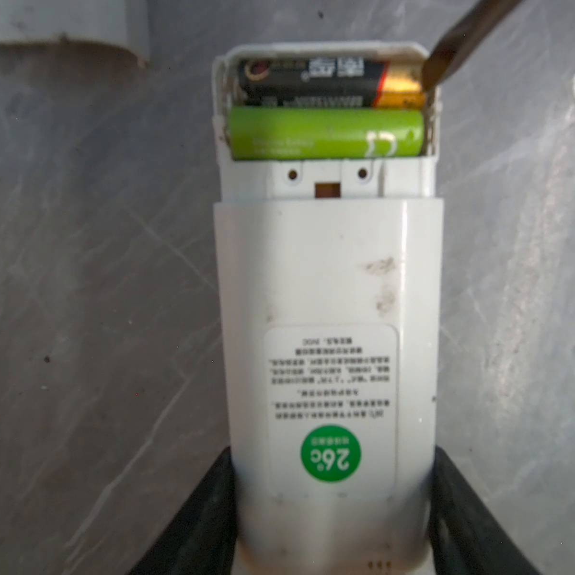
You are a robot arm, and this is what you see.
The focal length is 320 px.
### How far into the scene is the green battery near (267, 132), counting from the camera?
7.0 centimeters.

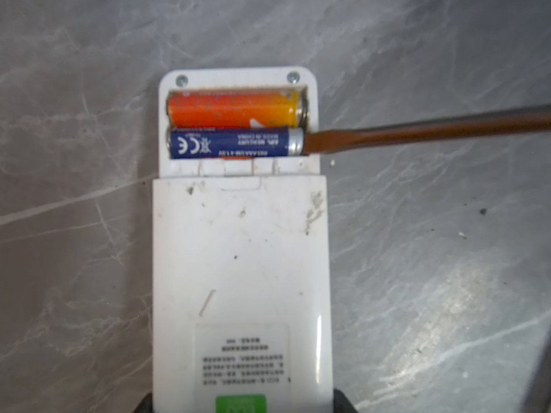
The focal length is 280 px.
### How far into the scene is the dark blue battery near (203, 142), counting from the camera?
9.0 centimeters.

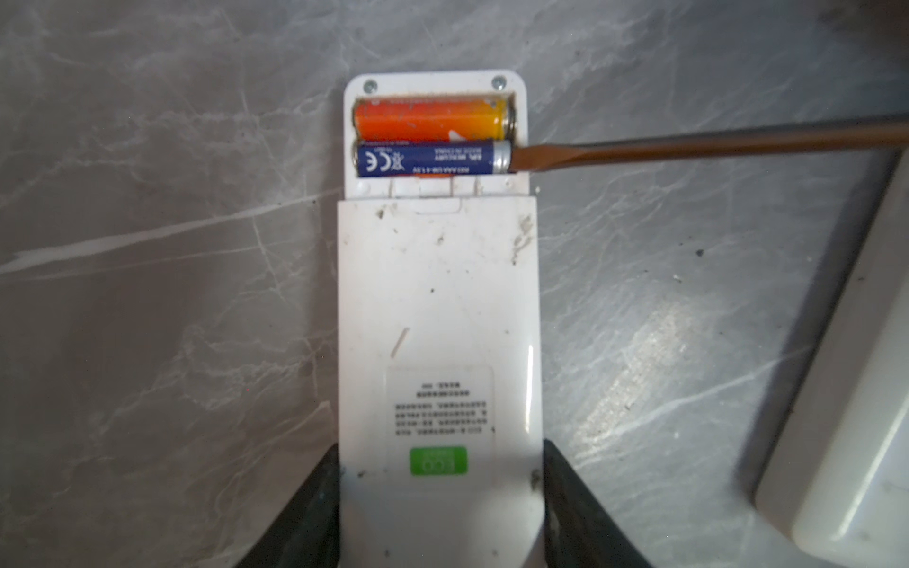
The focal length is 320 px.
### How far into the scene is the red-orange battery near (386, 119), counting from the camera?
8.9 centimeters.

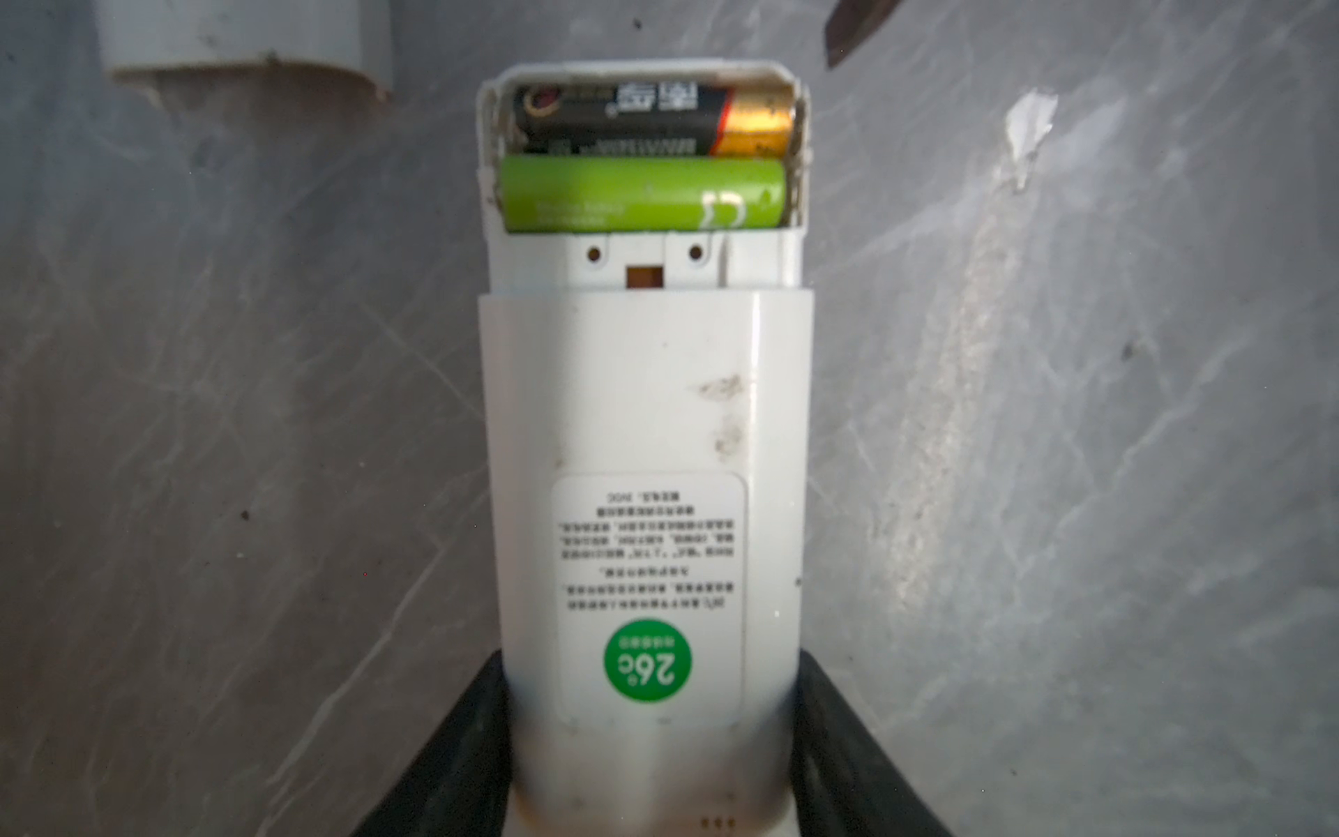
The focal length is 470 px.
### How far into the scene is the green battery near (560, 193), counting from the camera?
7.1 centimeters.

